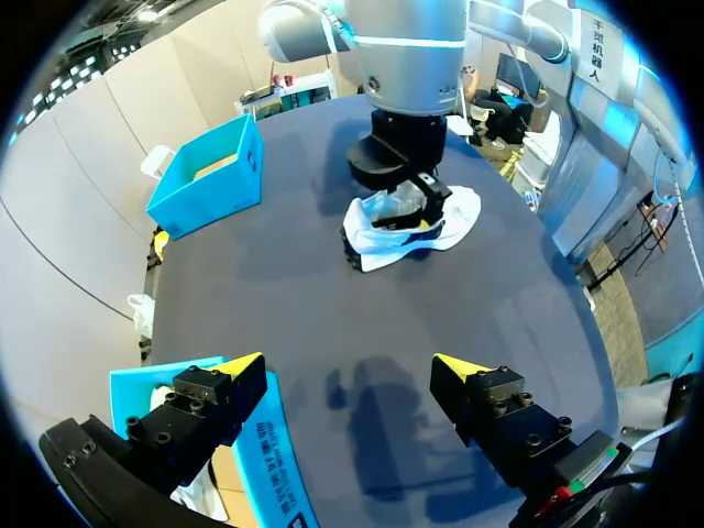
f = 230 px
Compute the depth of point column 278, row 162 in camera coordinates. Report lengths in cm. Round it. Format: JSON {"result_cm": 64}
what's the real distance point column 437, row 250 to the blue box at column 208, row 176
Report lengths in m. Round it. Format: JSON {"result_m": 0.51}
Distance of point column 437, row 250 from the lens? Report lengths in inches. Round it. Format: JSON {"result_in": 16}
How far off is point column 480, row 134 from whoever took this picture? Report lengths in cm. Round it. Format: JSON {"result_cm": 180}
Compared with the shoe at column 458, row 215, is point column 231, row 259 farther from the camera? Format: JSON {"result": true}
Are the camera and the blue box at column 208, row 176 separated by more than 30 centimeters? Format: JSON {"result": true}
